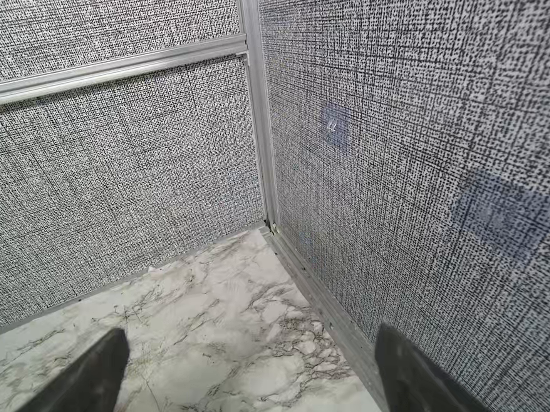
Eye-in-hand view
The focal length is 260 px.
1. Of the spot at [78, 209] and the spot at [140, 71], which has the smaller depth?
The spot at [140, 71].
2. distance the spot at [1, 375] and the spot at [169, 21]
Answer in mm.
Roughly 765 millimeters.
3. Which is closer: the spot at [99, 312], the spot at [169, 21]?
The spot at [169, 21].
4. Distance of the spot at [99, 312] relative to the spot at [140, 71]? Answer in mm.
Roughly 532 millimeters.
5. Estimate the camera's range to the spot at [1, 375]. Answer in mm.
Roughly 500 millimeters.
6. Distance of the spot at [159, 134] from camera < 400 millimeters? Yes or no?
No.
